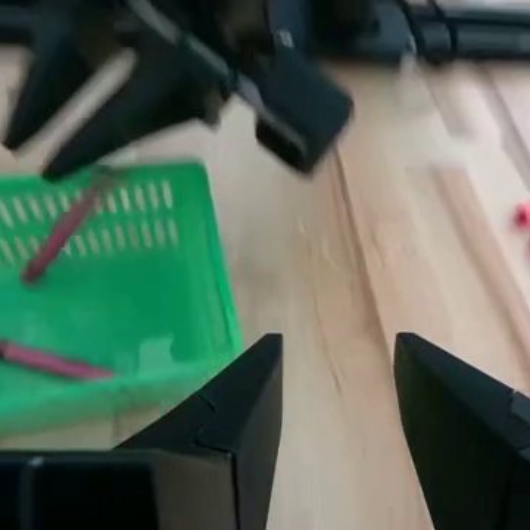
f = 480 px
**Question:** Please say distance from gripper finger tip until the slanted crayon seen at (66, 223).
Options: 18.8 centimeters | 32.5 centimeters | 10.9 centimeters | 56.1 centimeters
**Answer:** 18.8 centimeters

